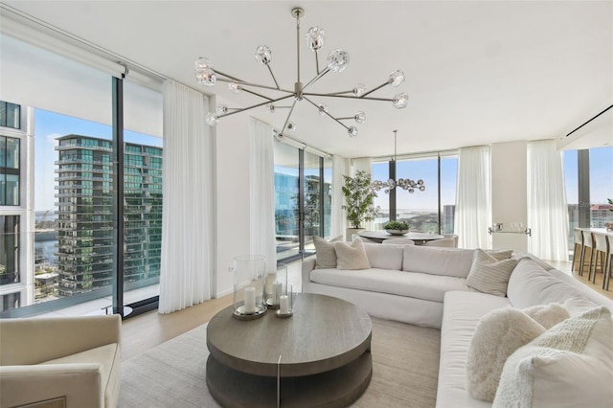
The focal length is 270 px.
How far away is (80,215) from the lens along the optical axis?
2828 mm

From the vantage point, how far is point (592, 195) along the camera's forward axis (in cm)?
587

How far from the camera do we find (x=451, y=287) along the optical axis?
281 centimetres

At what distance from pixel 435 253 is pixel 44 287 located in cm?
416

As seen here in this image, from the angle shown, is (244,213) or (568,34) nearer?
(568,34)

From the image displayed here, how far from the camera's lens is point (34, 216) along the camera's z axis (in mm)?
2506

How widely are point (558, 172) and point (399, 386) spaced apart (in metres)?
6.72

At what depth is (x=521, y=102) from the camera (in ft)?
12.9

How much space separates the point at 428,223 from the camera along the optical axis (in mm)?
7719

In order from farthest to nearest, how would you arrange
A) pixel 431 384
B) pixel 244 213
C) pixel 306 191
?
1. pixel 306 191
2. pixel 244 213
3. pixel 431 384

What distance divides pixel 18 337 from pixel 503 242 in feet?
25.5

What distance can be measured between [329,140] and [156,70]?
4.00 metres

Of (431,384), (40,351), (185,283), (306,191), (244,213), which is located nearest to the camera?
(40,351)

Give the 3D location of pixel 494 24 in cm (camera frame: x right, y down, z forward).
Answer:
(158, -150, 229)

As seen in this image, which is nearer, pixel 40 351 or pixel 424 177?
pixel 40 351

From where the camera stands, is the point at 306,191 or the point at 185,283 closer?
the point at 185,283

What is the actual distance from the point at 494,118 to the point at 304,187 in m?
3.94

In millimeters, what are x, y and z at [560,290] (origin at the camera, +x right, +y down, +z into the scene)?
(1601, 546, 1719)

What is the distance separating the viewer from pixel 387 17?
7.23 ft

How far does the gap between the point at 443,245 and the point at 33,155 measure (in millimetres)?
4773

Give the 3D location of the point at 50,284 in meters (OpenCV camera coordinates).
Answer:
(-2.49, 0.79, 2.65)

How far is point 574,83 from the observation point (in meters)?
3.37

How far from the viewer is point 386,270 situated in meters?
3.49
